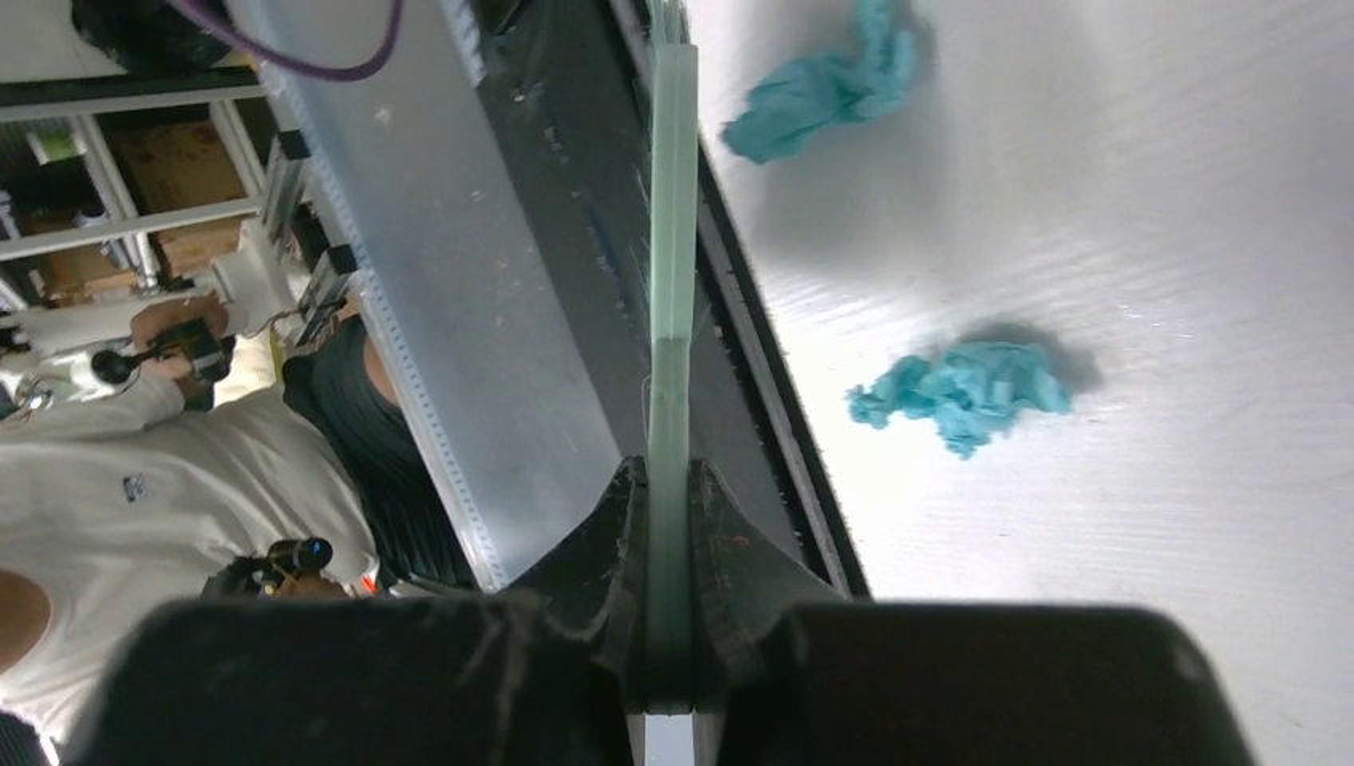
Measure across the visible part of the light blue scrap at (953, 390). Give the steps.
Real size ≈ 3.1 cm
Edges: (939, 359), (978, 445)
Apparent size = √((978 - 939)² + (445 - 359)²) = 94 px
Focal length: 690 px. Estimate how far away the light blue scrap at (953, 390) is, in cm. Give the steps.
Distance = focal length · real size / apparent size = 690 · 3.1 / 94 = 22.8 cm
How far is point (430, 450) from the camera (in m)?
0.762
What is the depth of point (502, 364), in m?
0.525
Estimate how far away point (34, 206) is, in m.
2.105
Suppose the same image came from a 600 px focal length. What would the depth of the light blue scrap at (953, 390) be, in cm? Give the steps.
Distance = focal length · real size / apparent size = 600 · 3.1 / 94 = 19.8 cm
